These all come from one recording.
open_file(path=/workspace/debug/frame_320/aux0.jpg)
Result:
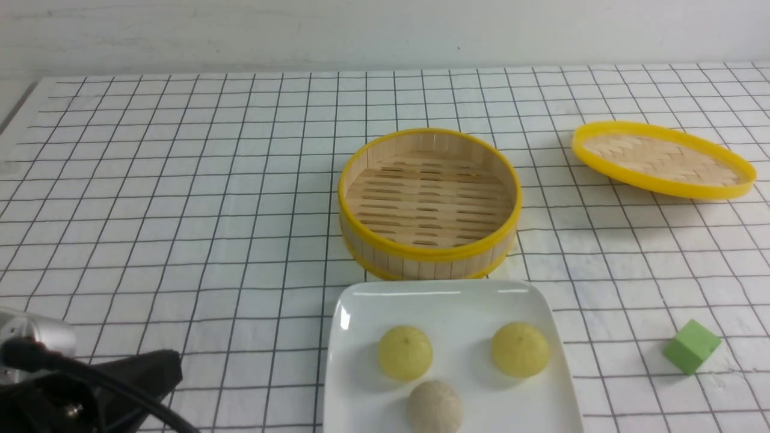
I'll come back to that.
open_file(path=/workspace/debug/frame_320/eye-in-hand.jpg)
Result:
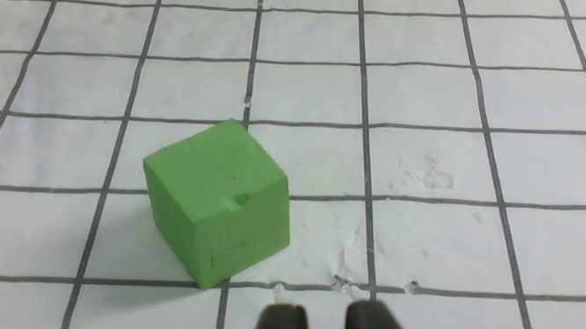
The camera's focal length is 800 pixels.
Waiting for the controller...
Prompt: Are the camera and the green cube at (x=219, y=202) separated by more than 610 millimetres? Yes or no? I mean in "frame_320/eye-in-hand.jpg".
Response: no

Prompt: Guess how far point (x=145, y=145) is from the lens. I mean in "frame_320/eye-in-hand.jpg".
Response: That's 313 millimetres.

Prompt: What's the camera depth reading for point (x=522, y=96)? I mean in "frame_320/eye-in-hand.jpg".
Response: The camera is 336 millimetres from point (x=522, y=96).

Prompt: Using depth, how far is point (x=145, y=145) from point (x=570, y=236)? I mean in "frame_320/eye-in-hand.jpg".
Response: I'd say 162 millimetres.

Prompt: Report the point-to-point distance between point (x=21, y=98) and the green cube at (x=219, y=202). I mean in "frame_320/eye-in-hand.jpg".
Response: I get 132 millimetres.

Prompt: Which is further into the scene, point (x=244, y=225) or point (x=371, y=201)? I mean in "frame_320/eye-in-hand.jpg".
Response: Point (x=371, y=201), it's more distant.

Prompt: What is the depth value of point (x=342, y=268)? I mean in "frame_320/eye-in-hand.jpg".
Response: That's 271 millimetres.

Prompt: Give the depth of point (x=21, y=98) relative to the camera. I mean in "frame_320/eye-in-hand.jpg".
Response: Looks like 333 millimetres.

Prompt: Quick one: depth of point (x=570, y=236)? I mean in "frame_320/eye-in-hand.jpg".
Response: 282 millimetres.

